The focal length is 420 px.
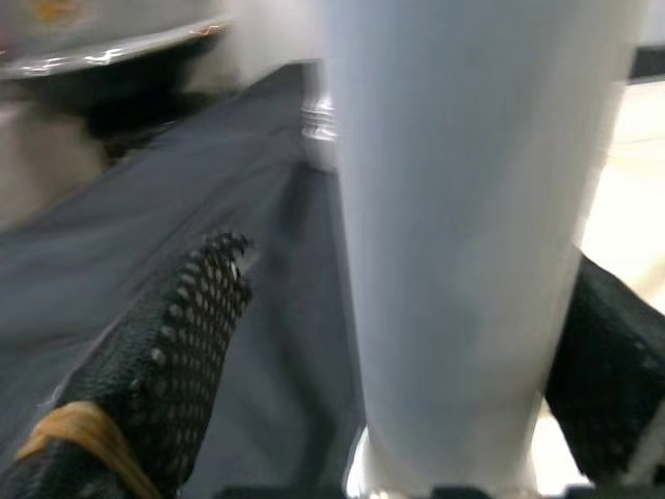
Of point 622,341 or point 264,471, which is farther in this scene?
point 264,471

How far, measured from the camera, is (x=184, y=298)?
0.221ft

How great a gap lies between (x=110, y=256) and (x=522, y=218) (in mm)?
364

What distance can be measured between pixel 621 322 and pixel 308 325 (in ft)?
0.696

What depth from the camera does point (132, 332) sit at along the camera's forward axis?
0.201 ft

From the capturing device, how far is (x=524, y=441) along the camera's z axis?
0.252 feet

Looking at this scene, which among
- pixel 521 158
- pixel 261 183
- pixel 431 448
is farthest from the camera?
pixel 261 183

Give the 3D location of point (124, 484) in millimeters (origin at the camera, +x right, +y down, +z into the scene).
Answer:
(-27, 31, 53)

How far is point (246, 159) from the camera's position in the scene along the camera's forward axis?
19.71 inches

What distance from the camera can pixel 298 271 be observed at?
307 mm

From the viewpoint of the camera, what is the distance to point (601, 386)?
63 mm

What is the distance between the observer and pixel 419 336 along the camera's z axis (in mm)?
61

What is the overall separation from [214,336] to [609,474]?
2.58 inches

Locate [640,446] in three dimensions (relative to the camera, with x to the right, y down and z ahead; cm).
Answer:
(4.3, 2.8, 5.8)

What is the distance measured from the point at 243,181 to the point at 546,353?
412 mm

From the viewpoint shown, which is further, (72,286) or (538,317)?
(72,286)

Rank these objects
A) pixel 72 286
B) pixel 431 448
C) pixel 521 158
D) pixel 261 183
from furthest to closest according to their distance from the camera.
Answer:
1. pixel 261 183
2. pixel 72 286
3. pixel 431 448
4. pixel 521 158

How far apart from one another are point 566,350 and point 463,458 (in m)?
0.027

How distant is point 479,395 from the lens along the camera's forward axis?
66 millimetres

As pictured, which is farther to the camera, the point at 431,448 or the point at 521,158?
the point at 431,448

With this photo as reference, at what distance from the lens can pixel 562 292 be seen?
0.061 metres

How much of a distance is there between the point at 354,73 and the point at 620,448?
6.5cm

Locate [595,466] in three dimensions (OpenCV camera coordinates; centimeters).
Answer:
(4.0, 3.4, 6.4)
